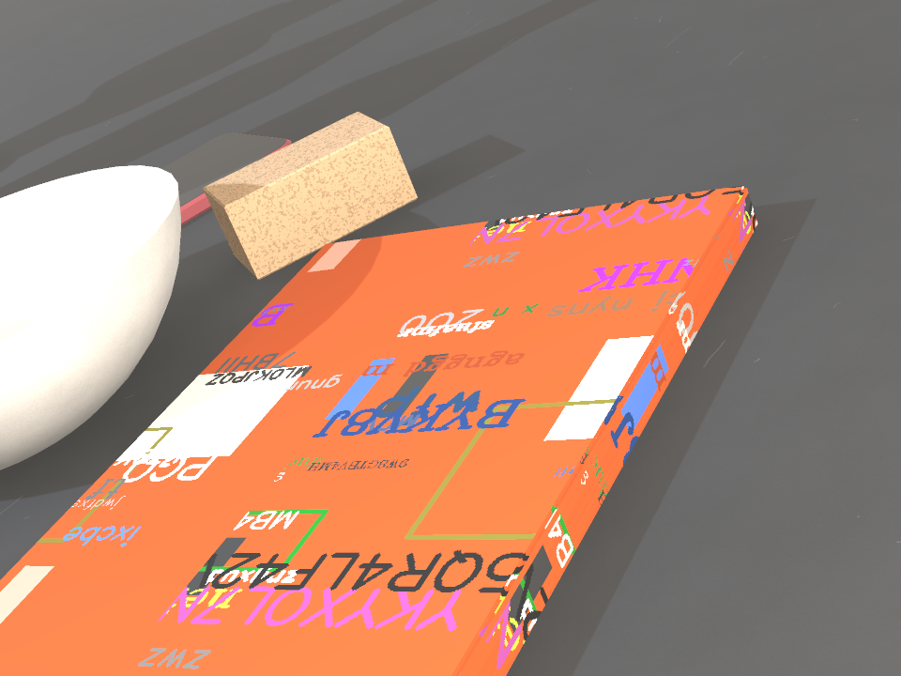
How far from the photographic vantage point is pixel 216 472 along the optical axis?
448mm

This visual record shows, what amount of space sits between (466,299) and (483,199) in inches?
4.78

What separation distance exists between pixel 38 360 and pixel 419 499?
0.16 m

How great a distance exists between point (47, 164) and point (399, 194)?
14.41 inches

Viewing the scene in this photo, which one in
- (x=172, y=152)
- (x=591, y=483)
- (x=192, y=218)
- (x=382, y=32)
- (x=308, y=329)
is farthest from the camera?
(x=382, y=32)

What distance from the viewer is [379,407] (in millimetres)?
447

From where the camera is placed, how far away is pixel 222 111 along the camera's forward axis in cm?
87.4

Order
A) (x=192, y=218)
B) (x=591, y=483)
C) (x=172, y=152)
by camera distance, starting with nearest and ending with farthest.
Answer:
(x=591, y=483), (x=192, y=218), (x=172, y=152)

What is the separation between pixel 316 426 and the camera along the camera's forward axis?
45.0 centimetres

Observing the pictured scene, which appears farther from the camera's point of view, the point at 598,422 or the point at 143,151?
the point at 143,151

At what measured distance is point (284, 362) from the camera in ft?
1.64

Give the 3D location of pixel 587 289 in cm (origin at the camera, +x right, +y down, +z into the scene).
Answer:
(4.2, -1.5, 46.5)

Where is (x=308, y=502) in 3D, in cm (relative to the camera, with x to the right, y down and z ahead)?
(-3.9, 4.5, 41.3)

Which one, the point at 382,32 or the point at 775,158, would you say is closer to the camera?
the point at 775,158

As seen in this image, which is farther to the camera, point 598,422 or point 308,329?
point 308,329

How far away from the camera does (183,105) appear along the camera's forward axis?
3.019ft

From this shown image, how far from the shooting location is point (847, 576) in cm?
33.0

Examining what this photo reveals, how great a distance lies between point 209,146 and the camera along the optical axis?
0.79 meters

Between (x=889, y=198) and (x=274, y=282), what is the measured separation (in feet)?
0.81

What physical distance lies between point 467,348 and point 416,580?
0.370 feet

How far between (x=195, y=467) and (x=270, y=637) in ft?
0.34

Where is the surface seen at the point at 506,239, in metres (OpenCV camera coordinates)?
(0.019, -0.034, 0.521)

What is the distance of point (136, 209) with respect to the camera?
0.61 m
